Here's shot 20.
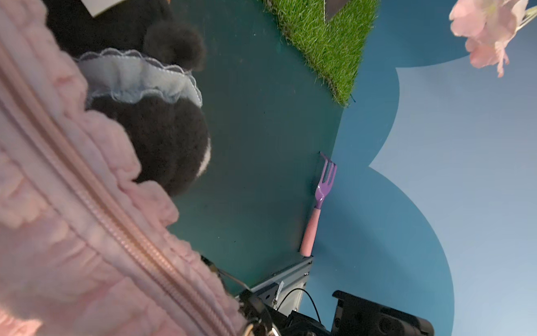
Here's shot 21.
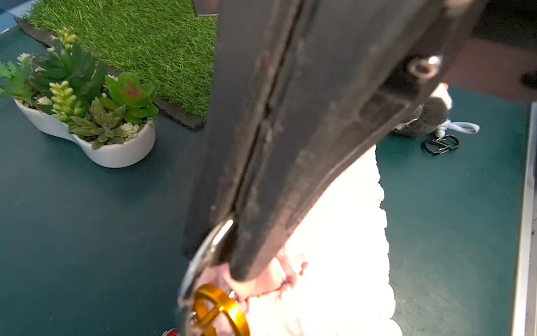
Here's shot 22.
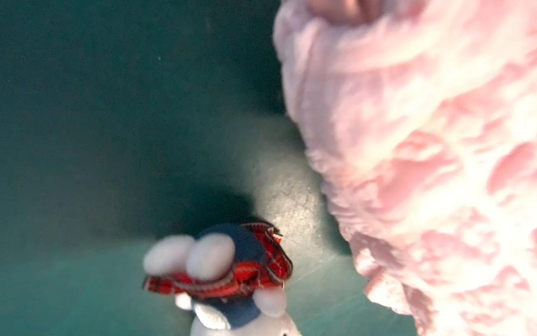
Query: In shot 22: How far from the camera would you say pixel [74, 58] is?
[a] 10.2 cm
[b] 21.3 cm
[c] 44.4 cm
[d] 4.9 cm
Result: [a] 10.2 cm
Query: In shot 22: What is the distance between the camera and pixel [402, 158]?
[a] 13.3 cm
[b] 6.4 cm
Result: [b] 6.4 cm
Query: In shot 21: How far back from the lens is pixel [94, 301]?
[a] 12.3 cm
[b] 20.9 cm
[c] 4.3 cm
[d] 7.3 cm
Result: [b] 20.9 cm
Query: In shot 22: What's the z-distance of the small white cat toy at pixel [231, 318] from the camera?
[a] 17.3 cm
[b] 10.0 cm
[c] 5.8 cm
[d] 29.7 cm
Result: [b] 10.0 cm
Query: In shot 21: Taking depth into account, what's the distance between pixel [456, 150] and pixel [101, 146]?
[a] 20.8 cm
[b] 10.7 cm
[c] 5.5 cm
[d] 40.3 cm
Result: [d] 40.3 cm
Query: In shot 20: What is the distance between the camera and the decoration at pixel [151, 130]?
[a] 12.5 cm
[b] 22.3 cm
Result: [a] 12.5 cm
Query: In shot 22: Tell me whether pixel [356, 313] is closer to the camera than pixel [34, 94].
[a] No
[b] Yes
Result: [a] No
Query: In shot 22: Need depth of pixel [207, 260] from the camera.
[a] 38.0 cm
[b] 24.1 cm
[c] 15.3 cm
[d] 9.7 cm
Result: [d] 9.7 cm
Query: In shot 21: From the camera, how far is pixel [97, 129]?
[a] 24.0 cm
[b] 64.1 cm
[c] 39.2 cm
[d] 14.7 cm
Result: [a] 24.0 cm
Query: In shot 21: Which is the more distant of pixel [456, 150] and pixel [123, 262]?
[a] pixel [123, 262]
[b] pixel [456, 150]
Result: [b] pixel [456, 150]
